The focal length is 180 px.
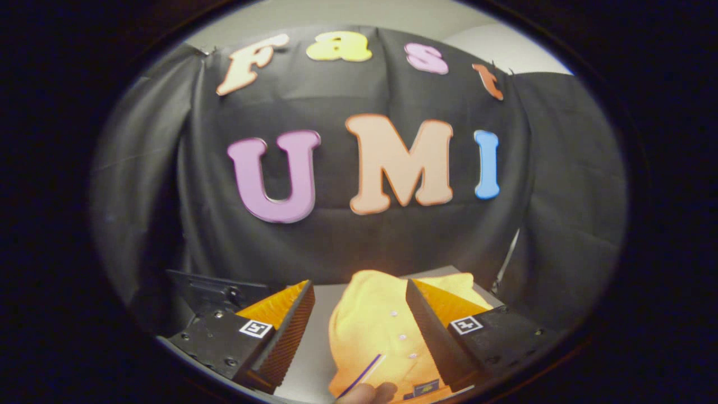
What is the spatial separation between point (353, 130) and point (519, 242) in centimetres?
95.1

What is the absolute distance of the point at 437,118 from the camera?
1.611ft

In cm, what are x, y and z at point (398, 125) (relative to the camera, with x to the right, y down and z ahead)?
(10.0, -28.3, 48.0)

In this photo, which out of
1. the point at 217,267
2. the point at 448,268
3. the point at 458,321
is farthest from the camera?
the point at 217,267

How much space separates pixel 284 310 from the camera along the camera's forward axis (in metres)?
0.088

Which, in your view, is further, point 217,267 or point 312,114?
point 217,267

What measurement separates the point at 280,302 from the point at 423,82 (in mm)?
717

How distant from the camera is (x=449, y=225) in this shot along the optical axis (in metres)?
0.595

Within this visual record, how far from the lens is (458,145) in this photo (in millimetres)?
522

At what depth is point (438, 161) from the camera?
51.9 centimetres

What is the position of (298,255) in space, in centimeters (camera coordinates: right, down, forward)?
(-22.4, 17.6, 57.6)

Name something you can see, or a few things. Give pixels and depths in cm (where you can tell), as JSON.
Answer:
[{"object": "yellow buttoned garment", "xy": [373, 328]}, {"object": "thin pale cable", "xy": [510, 252]}, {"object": "black cloth wall", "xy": [359, 241], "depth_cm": 57.3}]

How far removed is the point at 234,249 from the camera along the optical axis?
0.546 metres

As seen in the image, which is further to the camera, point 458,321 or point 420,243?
point 420,243

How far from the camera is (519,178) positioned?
1.942 ft

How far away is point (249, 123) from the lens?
43.0cm

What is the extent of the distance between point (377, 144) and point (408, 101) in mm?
210

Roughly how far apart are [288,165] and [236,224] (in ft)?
1.017
